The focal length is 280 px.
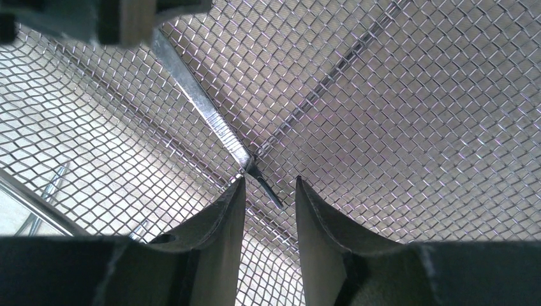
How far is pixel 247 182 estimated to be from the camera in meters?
0.180

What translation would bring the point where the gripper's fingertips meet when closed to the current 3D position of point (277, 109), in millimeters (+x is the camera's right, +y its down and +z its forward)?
(5, -43, 10)

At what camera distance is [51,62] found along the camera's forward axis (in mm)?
171

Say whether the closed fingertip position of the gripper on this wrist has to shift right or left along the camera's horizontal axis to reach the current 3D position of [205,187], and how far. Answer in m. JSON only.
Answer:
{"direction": "left", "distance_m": 0.043}

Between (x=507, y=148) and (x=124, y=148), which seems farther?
(x=124, y=148)

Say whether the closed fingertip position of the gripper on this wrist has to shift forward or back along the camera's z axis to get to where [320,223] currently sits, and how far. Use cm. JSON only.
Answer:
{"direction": "back", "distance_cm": 6.3}

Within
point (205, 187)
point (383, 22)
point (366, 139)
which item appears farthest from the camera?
point (205, 187)

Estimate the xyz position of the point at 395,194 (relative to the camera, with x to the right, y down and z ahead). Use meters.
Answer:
(0.075, 0.024, 0.165)

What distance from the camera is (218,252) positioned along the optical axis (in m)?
0.072

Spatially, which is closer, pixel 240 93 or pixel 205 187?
pixel 240 93

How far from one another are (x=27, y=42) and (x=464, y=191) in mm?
275

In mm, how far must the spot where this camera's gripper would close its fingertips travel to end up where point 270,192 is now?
32

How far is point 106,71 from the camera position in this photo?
0.548ft

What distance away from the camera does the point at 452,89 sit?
0.140m

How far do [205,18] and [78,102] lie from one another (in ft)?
0.341

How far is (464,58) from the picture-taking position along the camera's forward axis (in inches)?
5.28

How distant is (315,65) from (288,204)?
0.291ft

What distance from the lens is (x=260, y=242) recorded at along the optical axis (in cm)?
19.8

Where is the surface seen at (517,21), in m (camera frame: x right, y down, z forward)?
(0.113, -0.061, 0.126)

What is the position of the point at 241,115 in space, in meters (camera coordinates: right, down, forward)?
(-0.018, -0.023, 0.165)

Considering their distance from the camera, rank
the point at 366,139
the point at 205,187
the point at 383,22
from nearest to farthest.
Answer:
1. the point at 383,22
2. the point at 366,139
3. the point at 205,187

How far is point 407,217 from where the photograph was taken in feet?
0.553

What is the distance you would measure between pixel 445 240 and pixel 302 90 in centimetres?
12.9

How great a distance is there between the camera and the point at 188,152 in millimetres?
179

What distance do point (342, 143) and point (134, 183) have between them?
14.5 cm

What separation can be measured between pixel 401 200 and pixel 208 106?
5.04 inches

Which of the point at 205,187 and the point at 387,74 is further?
the point at 205,187
